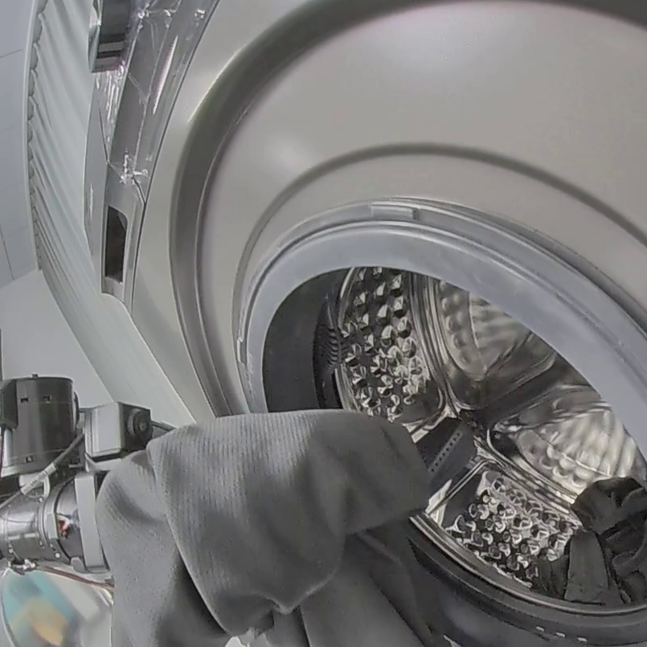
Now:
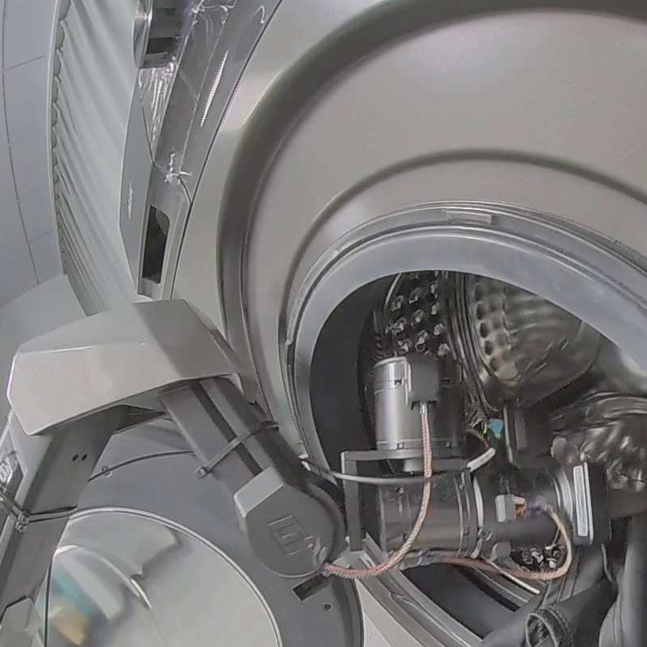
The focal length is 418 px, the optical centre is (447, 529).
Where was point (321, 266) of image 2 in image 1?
[265, 263]
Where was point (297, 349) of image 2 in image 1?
[249, 345]
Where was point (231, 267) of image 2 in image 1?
[182, 263]
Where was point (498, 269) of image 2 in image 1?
[423, 264]
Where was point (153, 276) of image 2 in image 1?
[114, 274]
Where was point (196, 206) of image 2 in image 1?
[150, 203]
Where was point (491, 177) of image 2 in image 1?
[417, 172]
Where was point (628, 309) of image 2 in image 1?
[550, 300]
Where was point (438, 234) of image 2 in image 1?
[368, 230]
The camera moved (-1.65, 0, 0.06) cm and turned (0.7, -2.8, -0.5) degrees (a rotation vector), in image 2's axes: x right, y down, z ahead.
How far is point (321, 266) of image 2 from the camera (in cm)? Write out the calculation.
Same point in image 1: (265, 263)
Lens distortion: too large to triangulate
Depth ≈ 16.9 cm
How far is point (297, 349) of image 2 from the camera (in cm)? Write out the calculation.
Same point in image 1: (249, 345)
Lens distortion: too large to triangulate
Depth ≈ 22.5 cm
